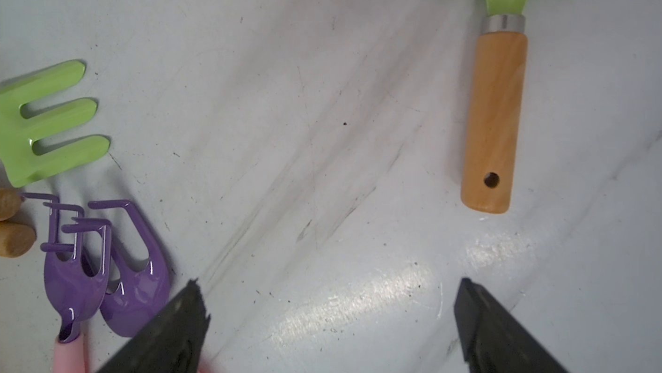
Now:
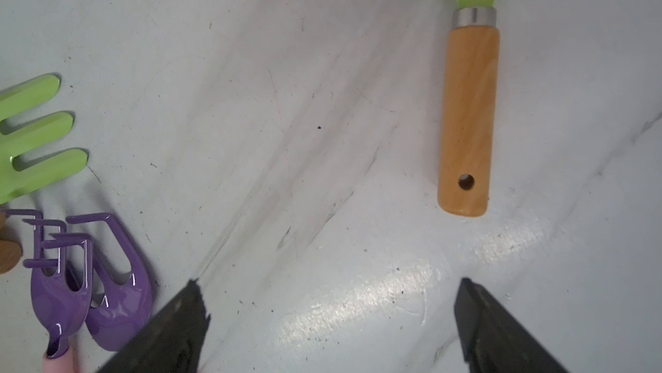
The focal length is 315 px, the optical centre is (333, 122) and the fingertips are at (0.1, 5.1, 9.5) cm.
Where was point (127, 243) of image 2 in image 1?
[145, 231]
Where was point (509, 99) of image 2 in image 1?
[532, 103]
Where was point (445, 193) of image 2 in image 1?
[469, 190]
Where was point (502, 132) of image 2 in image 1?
[525, 134]
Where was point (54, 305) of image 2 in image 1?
[67, 290]
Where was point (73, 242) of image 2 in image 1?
[91, 227]
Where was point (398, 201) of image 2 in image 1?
[420, 198]
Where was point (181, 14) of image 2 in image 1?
[212, 8]
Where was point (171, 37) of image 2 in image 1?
[201, 29]
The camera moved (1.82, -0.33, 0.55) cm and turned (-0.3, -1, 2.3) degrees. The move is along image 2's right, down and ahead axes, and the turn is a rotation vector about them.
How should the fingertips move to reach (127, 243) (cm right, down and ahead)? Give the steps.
Same point in image 1: (145, 231)
Lens distortion: small
Without the rotation = (145, 231) rotated by (0.3, 1, -2.3) degrees = (157, 235)
Parallax in x = 157 − 127 = 30 px
Pixels from centre = 157 − 333 = -176 px
Depth = (focal length × move right − pixels from centre × move ahead) ÷ parallax = (315 × 1.82 − (-176) × 0.55) ÷ 30 = (573.3 − (-96.8)) ÷ 30 = 670.1 ÷ 30 = 22.3 cm
Right of the camera ≈ -14.6 cm
Down from the camera ≈ 8.0 cm
Offset = (right, down, depth) − fingertips = (-14.6, 8.0, 22.3) − (0.1, 5.1, 9.5) = (-14.7, 2.9, 12.8) cm
Would the fingertips close on that exact spot? no
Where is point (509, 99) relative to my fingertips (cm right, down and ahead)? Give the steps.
Same point in image 1: (532, 103)
Lens distortion: small
Without the rotation = (532, 103) rotated by (0.3, 1, -2.3) degrees = (539, 93)
Parallax in x = 539 − 509 = 30 px
Pixels from centre = 539 − 333 = 206 px
Depth = (focal length × move right − pixels from centre × move ahead) ÷ parallax = (315 × 1.82 − 206 × 0.55) ÷ 30 = (573.3 − 113.3) ÷ 30 = 460 ÷ 30 = 15.3 cm
Right of the camera = (x − centre x) × depth ÷ focal length = (509 − 333) × 15.3 ÷ 315 = 8.5 cm
Down from the camera = (y − centre y) × depth ÷ focal length = (99 − 122) × 15.3 ÷ 315 = -1.1 cm
Offset = (right, down, depth) − fingertips = (8.5, -1.1, 15.3) − (0.1, 5.1, 9.5) = (8.4, -6.2, 5.8) cm
Would the fingertips close on that exact spot? no
